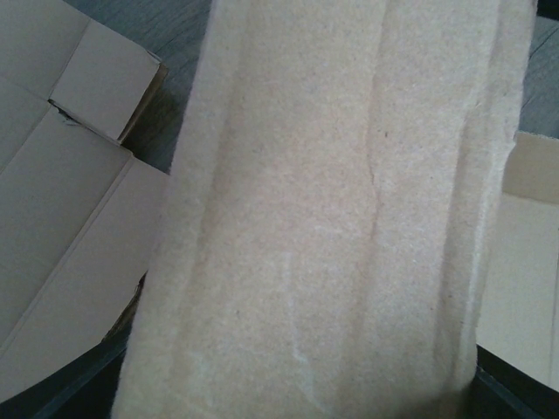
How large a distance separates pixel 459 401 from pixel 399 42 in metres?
0.069

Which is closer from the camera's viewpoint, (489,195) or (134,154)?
(489,195)

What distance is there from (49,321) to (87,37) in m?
0.173

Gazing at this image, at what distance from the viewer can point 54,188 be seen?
209mm

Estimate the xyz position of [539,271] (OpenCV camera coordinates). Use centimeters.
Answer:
(18.7, 4.3, 24.7)

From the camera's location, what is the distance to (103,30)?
0.210 m

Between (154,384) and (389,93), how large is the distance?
66 millimetres

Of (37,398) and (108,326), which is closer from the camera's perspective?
(37,398)

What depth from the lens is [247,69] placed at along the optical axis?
6.1cm

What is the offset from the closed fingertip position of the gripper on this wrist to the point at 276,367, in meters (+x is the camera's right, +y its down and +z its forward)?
(-0.002, -0.008, -0.037)

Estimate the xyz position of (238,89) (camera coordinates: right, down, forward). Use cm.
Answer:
(-0.8, -2.2, 6.1)

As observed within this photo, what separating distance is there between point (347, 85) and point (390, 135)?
0.012 metres

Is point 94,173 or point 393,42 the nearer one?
point 393,42

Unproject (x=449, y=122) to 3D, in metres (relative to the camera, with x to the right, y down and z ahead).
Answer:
(0.032, -0.017, 0.066)

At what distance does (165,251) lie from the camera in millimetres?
56

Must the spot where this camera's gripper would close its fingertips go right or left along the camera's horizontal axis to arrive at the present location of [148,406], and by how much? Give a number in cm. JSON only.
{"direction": "left", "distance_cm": 2.2}

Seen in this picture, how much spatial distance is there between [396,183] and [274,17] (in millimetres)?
39

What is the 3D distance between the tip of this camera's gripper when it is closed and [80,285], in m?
0.153

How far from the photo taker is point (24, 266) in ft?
0.663

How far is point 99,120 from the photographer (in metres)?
0.207

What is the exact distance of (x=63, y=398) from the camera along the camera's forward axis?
0.054 m

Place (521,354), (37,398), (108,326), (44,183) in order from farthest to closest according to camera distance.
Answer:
(521,354), (44,183), (108,326), (37,398)

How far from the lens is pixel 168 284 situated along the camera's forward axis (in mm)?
56

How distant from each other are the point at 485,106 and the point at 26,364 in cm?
23.8

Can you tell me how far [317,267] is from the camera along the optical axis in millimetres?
62

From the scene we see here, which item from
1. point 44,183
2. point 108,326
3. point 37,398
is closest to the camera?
point 37,398

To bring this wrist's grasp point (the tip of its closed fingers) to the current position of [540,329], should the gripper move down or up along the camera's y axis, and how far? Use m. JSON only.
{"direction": "down", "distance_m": 0.049}
